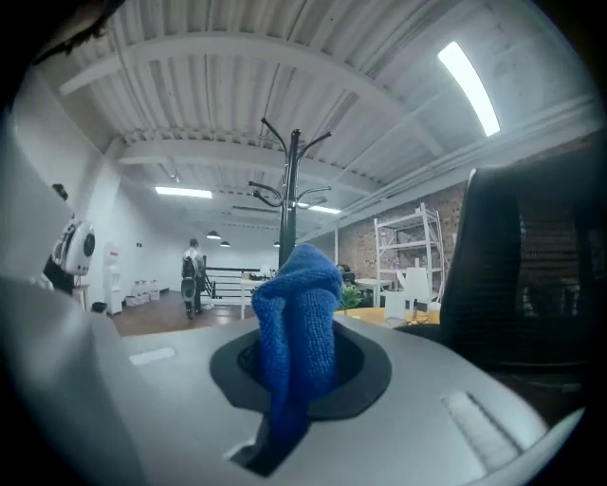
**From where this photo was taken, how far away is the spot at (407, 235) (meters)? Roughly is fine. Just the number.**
2.52

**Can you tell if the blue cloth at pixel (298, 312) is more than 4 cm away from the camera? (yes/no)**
Yes

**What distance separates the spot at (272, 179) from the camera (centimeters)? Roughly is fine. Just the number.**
312

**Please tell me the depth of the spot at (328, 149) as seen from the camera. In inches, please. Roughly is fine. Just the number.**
84

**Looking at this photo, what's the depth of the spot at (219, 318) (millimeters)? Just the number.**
2545

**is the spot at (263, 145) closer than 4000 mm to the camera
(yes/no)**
Yes

